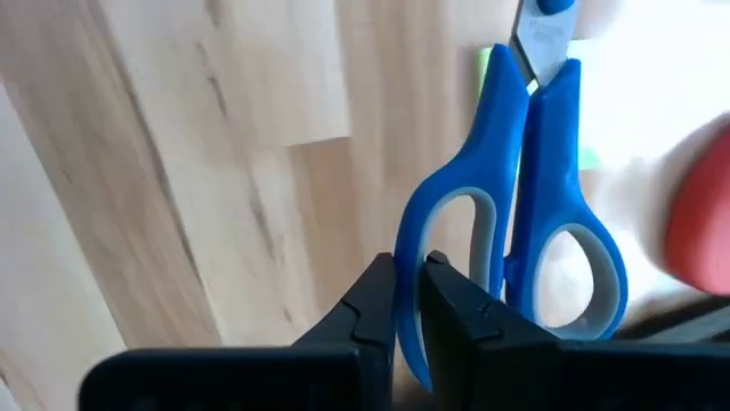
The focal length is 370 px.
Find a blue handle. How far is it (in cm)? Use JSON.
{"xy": [477, 175], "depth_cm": 9.9}
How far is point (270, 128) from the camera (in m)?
0.170
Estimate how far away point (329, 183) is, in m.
0.187
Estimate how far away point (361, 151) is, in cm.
18.7
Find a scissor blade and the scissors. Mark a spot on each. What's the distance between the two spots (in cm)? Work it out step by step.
Scissor blade: at (541, 30), depth ≈ 10.1 cm
Scissors: at (522, 121), depth ≈ 10.1 cm
Difference in the image plane ≈ 2.5 cm
Depth difference = 10.1 - 10.1 = 0.0 cm
Total distance = √(difference in the image plane² + depth difference²) = √(2.5² + 0.0²) = 2.5 cm
